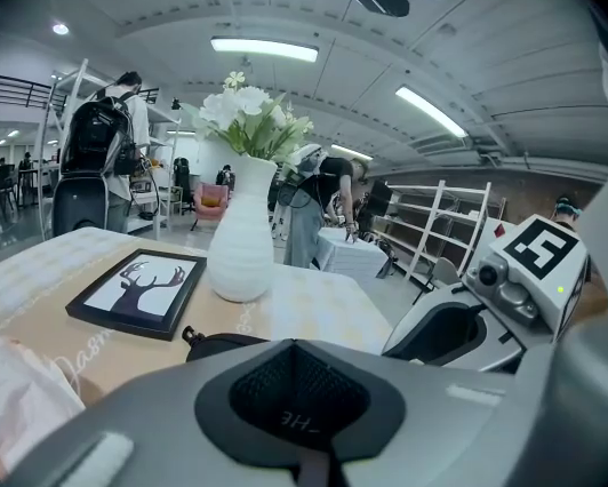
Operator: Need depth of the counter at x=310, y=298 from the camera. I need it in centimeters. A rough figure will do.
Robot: 30 cm.
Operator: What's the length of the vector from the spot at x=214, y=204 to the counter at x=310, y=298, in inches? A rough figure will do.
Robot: Estimated: 129 in.
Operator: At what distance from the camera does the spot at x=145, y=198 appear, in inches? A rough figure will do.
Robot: Around 45 in.
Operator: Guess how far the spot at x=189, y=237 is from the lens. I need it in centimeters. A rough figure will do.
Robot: Around 245 cm.
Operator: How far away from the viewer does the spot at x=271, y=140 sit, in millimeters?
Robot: Roughly 219 mm from the viewpoint.
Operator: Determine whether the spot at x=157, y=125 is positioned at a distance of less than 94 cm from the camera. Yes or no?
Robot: no
